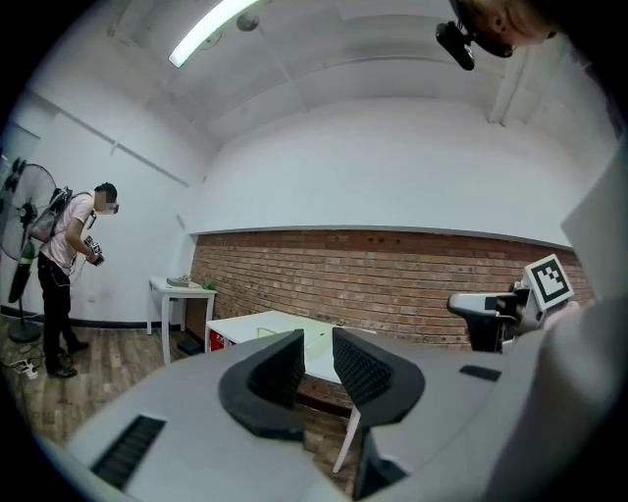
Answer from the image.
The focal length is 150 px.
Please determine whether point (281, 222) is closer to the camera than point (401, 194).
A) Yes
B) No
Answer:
B) No
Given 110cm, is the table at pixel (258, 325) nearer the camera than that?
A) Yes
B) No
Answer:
A) Yes
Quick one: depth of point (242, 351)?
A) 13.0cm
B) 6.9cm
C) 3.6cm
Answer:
B) 6.9cm
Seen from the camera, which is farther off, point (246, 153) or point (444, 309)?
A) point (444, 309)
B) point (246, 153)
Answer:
B) point (246, 153)
